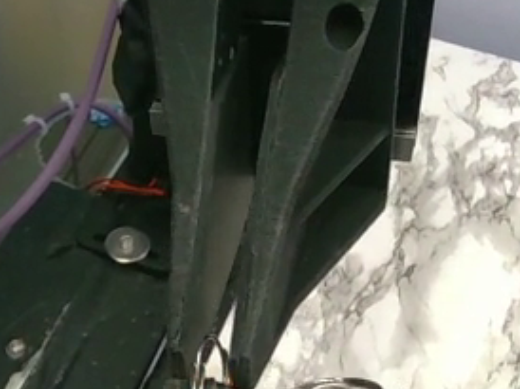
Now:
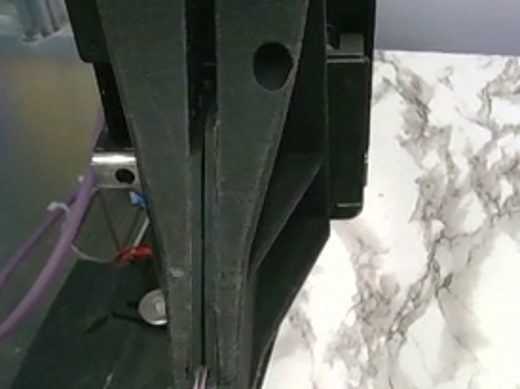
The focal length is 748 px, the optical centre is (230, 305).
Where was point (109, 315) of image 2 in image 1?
[73, 244]
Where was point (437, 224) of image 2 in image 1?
[409, 213]
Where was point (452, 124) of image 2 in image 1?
[439, 115]
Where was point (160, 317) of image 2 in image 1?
[125, 256]
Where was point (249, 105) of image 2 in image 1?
moved
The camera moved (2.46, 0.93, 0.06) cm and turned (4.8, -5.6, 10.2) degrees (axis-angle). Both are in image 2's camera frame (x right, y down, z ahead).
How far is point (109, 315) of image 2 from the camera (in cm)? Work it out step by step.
Match in image 1: (73, 244)
Lens distortion: small
Without the rotation = (73, 244) rotated by (-4.8, 5.6, -10.2) degrees = (145, 329)
Shift in x = 145 - 109 = 36 px
Pixels from centre = 145 - 230 = -85 px
Depth = (focal length * move right - pixels from centre * move ahead) / shift = (748 * 2.46 - (-85) * 0.06) / 36 = (1840.08 - (-5.1)) / 36 = 1845.18 / 36 = 51.3 cm
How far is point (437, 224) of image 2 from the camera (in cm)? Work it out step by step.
Match in image 1: (409, 213)
Lens distortion: small
Without the rotation = (409, 213) rotated by (-4.8, 5.6, -10.2) degrees = (472, 237)
Shift in x = 472 - 437 = 35 px
Pixels from centre = 472 - 230 = 242 px
Depth = (focal length * move right - pixels from centre * move ahead) / shift = (748 * 2.46 - 242 * 0.06) / 35 = (1840.08 - 14.52) / 35 = 1825.56 / 35 = 52.2 cm
